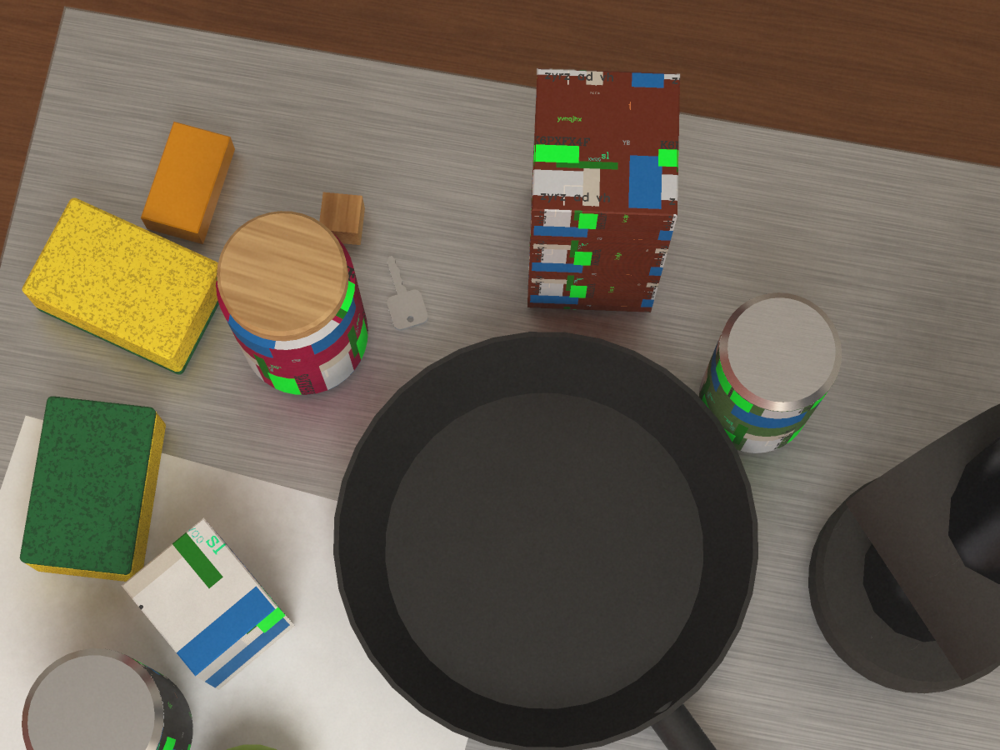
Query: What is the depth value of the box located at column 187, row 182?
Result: 119.1 centimeters.
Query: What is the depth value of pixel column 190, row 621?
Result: 106.0 centimeters.
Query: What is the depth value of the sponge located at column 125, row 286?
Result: 115.8 centimeters.
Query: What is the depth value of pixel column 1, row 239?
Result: 210.6 centimeters.
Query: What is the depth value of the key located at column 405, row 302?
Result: 119.4 centimeters.
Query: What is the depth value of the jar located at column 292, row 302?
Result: 105.8 centimeters.
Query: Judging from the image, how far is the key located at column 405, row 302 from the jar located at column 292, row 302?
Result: 14.6 centimeters.
